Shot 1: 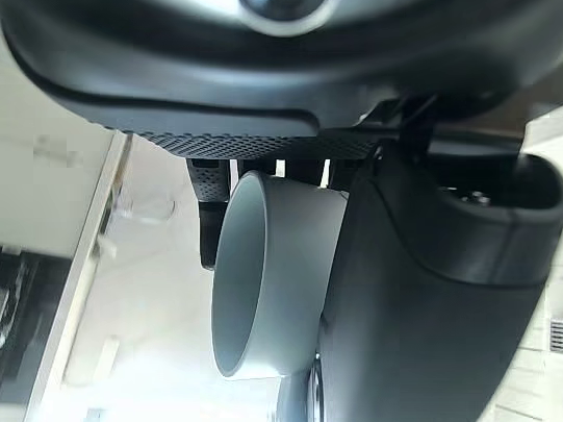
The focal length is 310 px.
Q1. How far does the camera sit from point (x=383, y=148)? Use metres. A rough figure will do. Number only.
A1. 0.06

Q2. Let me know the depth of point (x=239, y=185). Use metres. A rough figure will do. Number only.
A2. 0.13

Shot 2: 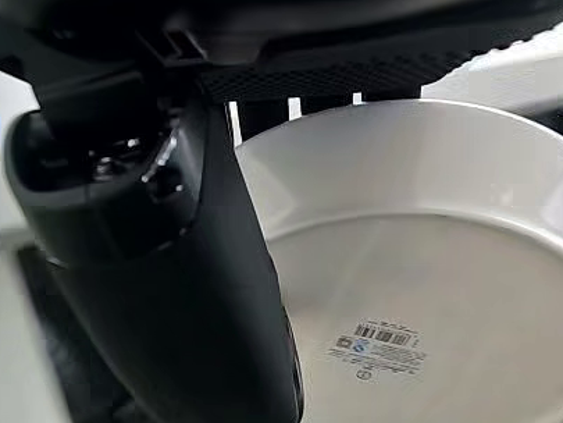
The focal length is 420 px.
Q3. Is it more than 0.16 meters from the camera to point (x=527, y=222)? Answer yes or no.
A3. no

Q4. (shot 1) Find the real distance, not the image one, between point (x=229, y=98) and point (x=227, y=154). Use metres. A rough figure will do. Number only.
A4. 0.06

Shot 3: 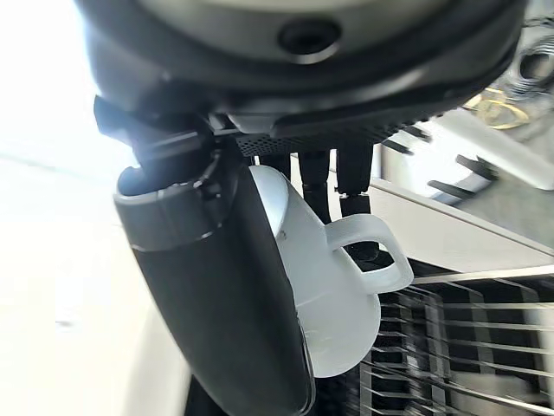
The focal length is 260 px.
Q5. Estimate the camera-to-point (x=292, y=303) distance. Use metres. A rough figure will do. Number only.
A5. 0.09

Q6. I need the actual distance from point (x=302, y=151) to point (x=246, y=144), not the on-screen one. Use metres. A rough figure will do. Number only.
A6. 0.03

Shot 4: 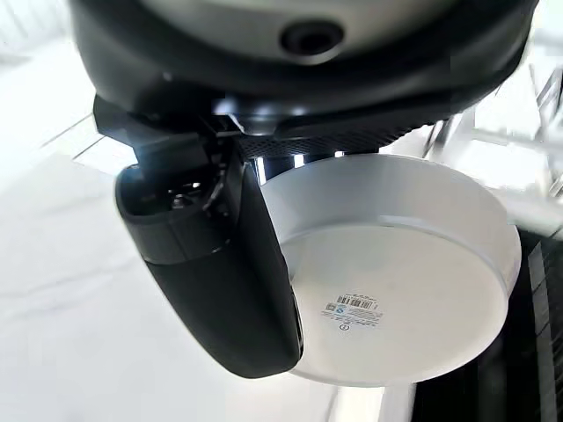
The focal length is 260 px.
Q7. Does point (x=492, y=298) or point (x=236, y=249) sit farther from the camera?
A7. point (x=492, y=298)

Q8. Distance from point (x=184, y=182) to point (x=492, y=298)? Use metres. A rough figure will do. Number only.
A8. 0.13

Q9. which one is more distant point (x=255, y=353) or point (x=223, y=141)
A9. point (x=255, y=353)

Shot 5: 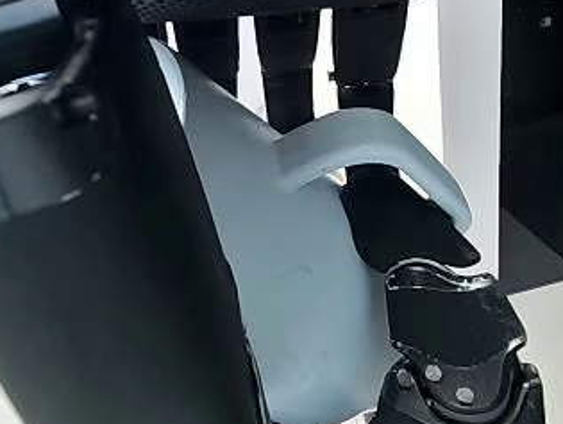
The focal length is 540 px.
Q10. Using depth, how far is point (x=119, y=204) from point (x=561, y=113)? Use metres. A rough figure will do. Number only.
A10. 0.44

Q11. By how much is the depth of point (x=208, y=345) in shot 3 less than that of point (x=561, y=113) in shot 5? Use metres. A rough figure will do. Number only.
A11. 0.36

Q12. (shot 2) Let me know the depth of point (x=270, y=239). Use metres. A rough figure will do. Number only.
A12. 0.10

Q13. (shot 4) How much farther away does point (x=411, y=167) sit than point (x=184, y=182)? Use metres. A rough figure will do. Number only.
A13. 0.04

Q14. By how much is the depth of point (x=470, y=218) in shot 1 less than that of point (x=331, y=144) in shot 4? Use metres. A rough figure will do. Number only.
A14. 0.03

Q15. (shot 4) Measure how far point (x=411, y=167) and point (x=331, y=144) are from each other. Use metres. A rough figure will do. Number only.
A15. 0.05

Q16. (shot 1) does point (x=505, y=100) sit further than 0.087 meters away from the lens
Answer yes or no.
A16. no

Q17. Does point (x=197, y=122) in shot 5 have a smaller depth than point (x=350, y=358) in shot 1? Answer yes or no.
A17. no

